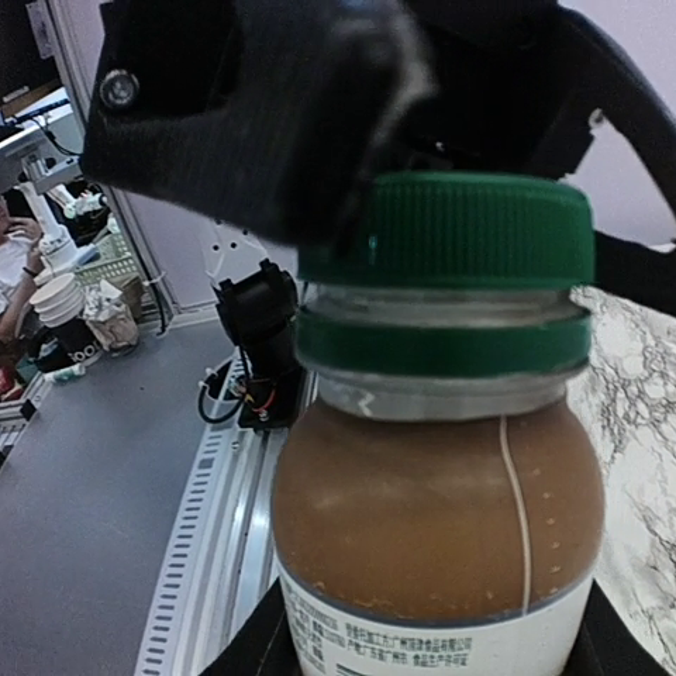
<question>the green cap seen at column 452, row 228 how wide</question>
<answer>0.012 meters</answer>
<question>What is the depth value of the bottle seen at column 440, row 493?</question>
<answer>0.051 meters</answer>
<question>Tell me the distance between the green cap seen at column 452, row 228 and the bottle seen at column 440, row 493.</question>
<answer>0.028 meters</answer>
